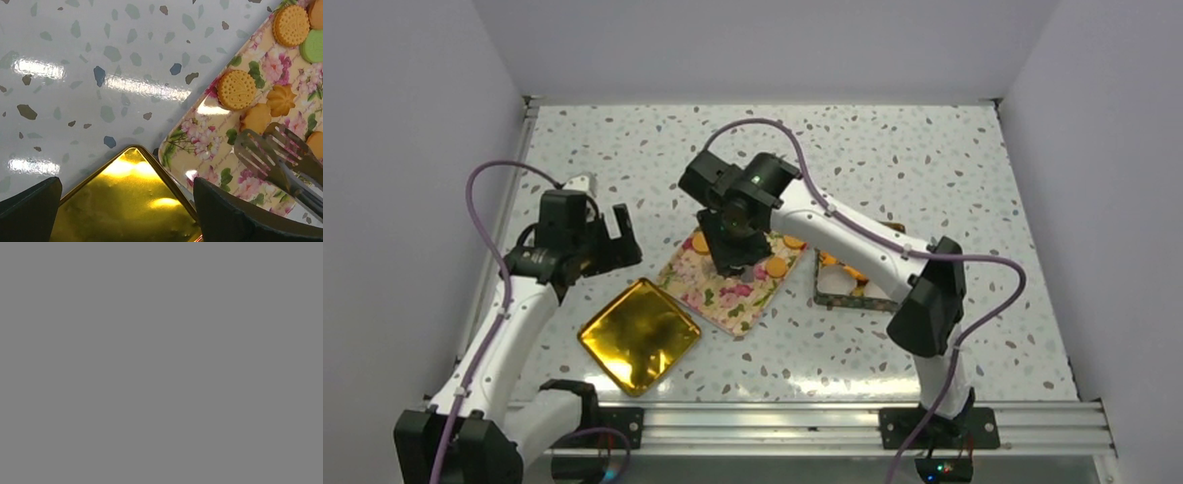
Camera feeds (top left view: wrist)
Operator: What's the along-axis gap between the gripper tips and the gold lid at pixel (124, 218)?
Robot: 36 mm
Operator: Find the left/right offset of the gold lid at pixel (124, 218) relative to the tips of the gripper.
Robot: left: 9 mm
